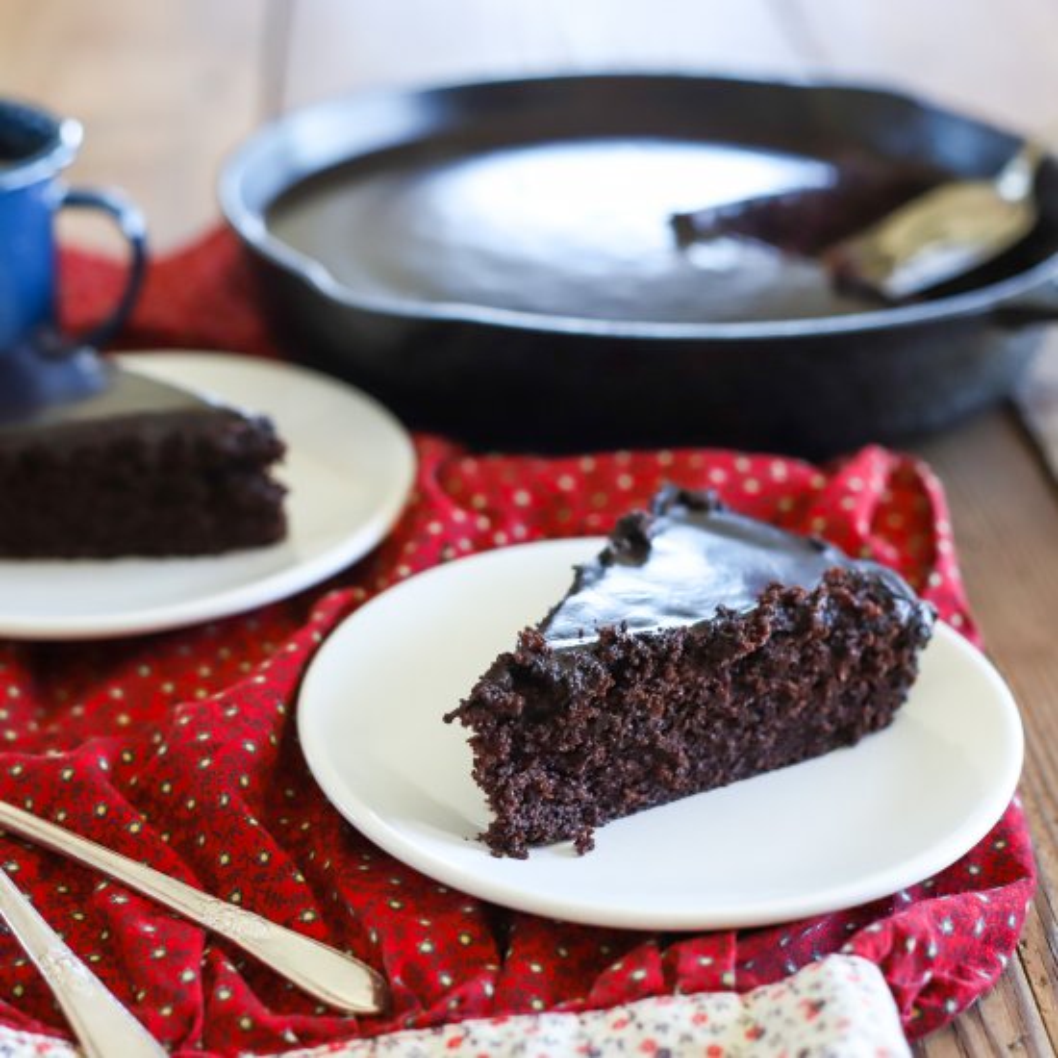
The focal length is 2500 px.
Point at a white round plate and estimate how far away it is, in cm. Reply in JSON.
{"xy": [668, 845], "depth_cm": 62.9}
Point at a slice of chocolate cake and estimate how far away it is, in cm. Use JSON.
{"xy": [687, 670], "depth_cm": 64.9}
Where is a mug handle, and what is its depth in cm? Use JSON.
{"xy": [135, 249], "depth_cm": 86.4}
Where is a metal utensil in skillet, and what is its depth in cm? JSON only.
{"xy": [941, 231], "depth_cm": 87.1}
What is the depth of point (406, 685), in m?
0.679
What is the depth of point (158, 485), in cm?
76.3
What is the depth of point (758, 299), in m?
0.817
